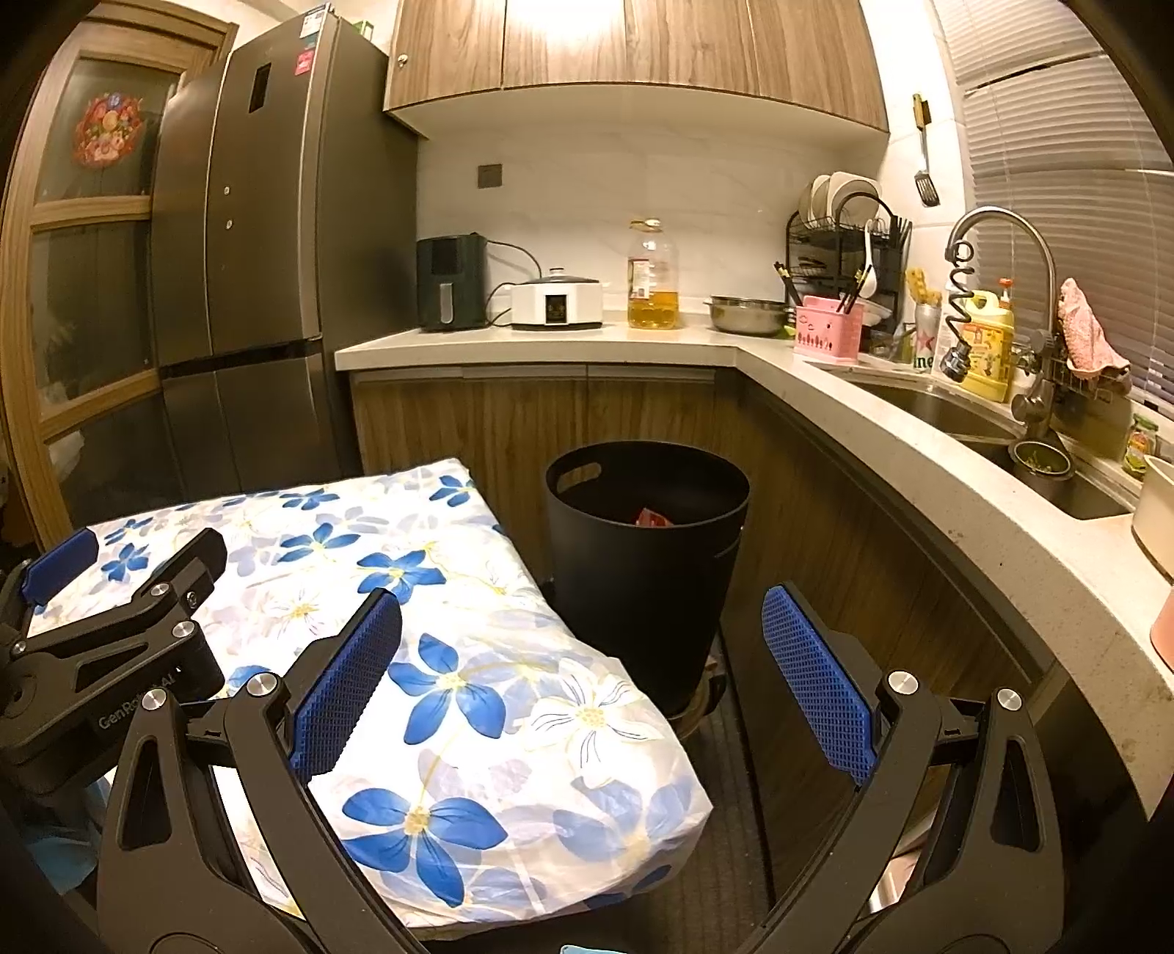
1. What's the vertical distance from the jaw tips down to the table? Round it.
~0.19 metres
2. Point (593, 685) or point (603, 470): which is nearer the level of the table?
Point (593, 685)
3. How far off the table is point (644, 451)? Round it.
~0.05 metres
